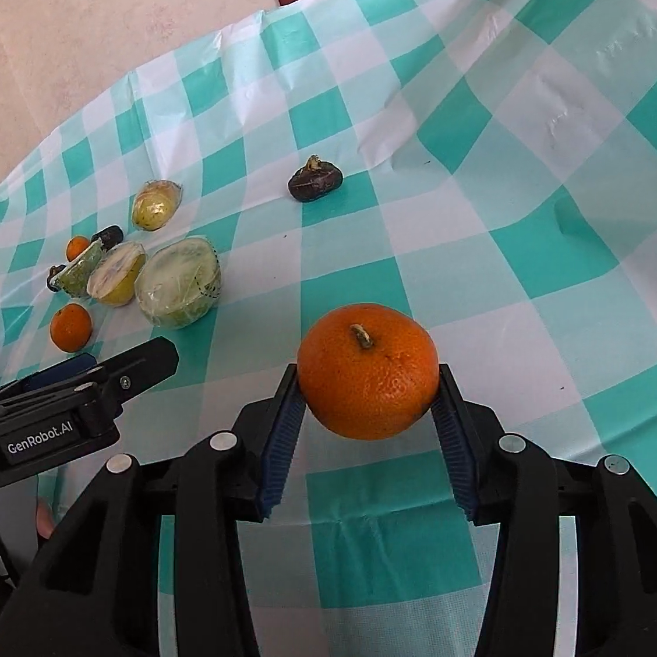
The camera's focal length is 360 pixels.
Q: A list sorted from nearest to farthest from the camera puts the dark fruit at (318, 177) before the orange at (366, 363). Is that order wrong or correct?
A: Wrong
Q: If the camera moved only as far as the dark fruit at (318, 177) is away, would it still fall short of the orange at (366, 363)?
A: No
